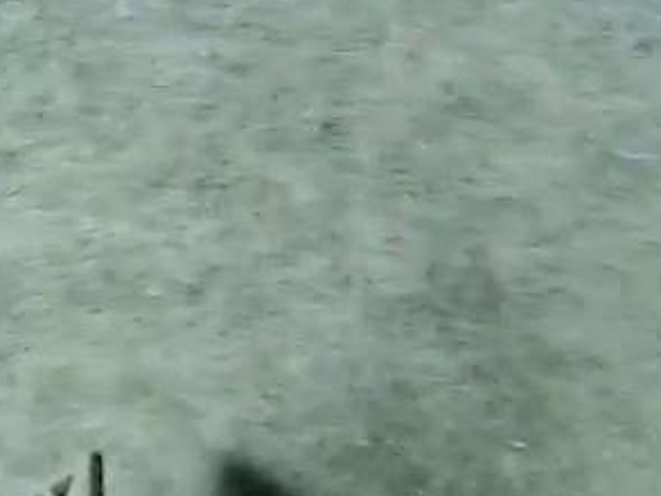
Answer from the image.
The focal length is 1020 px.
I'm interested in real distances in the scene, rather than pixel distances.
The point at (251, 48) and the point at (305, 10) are 0.7 inches apart.
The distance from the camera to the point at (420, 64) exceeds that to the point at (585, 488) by 1.9 inches.
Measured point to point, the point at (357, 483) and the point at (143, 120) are 3.7 inches apart.
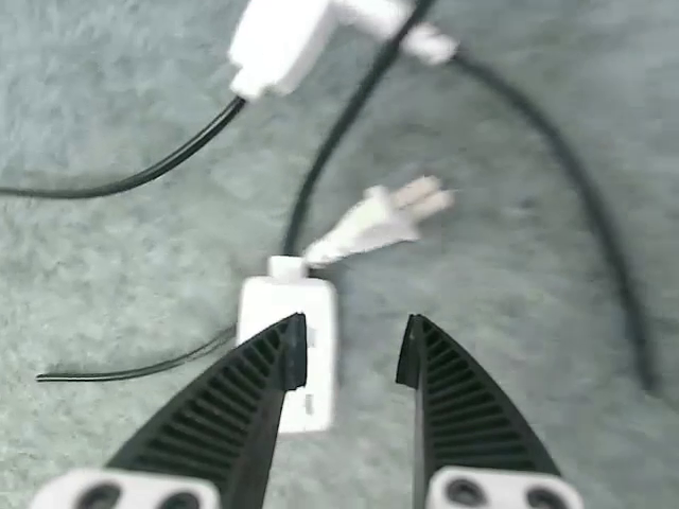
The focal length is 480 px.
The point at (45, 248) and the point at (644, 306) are 8.9 inches apart.
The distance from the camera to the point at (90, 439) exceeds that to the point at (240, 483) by 4.6 inches.
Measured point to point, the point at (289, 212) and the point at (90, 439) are 4.9 inches apart.
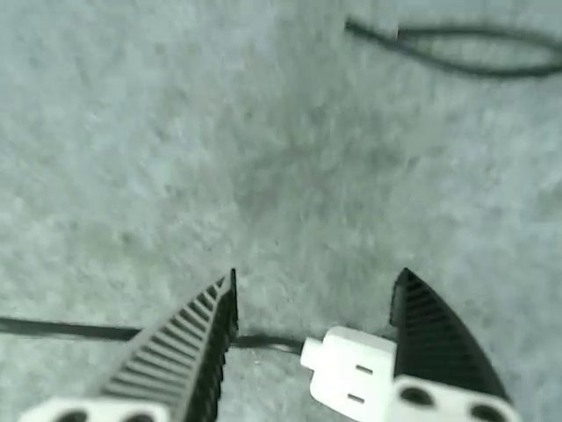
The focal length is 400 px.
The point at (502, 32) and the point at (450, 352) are 6.0 inches apart.
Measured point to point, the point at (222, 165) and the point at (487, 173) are 4.6 inches apart.
